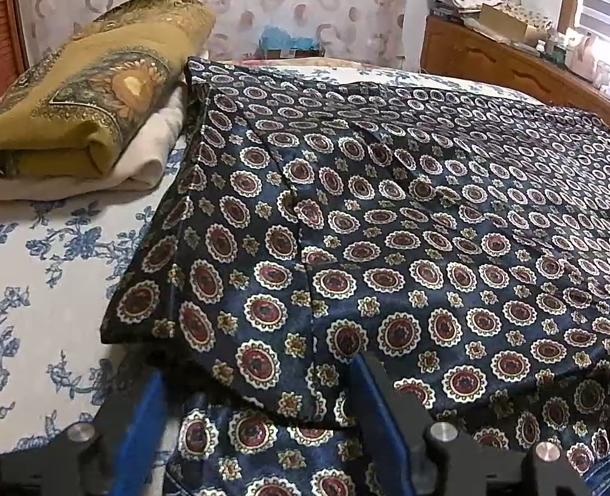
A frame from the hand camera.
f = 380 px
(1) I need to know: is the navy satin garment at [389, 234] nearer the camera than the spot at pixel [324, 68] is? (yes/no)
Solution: Yes.
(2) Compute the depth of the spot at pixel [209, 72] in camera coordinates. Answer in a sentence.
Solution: Measured from the camera, the spot at pixel [209, 72] is 25.4cm away.
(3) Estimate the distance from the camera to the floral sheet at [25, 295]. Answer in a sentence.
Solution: The range from the camera to the floral sheet at [25, 295] is 13.5cm.
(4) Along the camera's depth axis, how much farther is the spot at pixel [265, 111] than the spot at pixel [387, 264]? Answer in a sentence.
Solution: The extra depth of the spot at pixel [265, 111] over the spot at pixel [387, 264] is 7.7cm.
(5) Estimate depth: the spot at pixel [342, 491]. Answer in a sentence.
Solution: The spot at pixel [342, 491] has a depth from the camera of 9.4cm.
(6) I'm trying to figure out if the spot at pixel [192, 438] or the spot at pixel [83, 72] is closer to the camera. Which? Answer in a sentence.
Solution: The spot at pixel [192, 438] and the spot at pixel [83, 72] differ in depth, and the closer of them is the spot at pixel [192, 438].
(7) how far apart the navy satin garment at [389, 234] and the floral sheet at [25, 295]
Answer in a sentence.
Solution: The floral sheet at [25, 295] lies at a distance from the navy satin garment at [389, 234] of about 17.4cm.
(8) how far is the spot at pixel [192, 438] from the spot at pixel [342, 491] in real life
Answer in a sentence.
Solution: The straight-line distance between the spot at pixel [342, 491] and the spot at pixel [192, 438] is 4.8cm.
